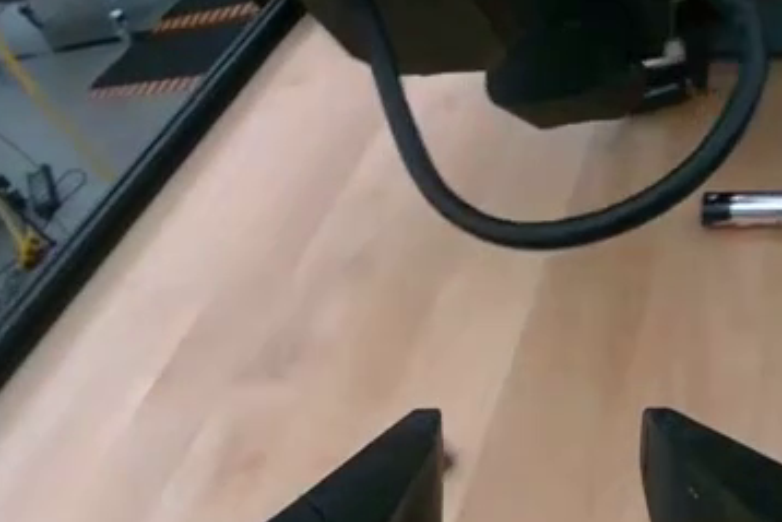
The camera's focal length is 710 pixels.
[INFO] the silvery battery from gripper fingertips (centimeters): 20.6
